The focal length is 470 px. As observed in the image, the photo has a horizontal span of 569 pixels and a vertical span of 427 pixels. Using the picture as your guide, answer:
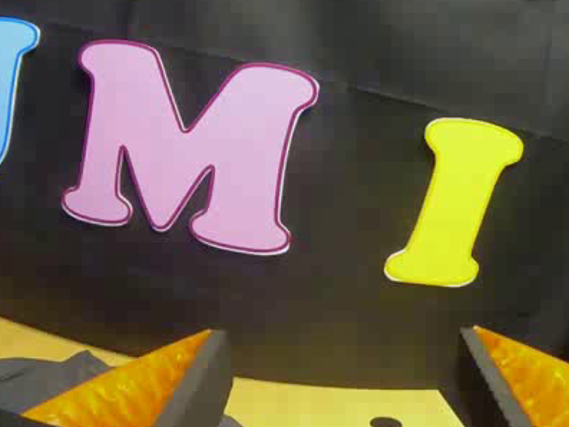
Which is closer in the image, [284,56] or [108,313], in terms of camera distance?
[284,56]

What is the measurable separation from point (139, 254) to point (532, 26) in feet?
2.511

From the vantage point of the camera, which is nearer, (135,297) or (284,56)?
(284,56)

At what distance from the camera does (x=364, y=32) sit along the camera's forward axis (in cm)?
61.9

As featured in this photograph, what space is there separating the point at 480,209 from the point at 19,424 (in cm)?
71.2

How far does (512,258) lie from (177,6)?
0.711 metres

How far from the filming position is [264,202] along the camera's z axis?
2.200ft

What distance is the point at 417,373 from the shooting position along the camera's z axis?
79.5 cm

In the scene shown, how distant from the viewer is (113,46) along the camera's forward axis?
1.965 ft

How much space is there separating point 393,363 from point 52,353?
0.611m

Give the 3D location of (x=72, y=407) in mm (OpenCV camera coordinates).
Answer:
(-55, 58, 100)

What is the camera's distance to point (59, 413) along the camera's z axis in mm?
97

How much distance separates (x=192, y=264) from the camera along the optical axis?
71.0 centimetres

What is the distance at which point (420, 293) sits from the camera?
0.736m

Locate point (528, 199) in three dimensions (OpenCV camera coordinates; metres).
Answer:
(0.401, -0.014, 0.693)

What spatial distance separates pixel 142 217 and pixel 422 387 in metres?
0.611

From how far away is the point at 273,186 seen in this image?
66.4cm

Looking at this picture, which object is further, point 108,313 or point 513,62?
point 108,313

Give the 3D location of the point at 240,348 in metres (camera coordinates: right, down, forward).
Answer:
(-0.080, 0.267, 0.769)

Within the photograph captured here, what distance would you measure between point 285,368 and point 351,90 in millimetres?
544

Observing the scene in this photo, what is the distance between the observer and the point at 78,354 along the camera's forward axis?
0.728m
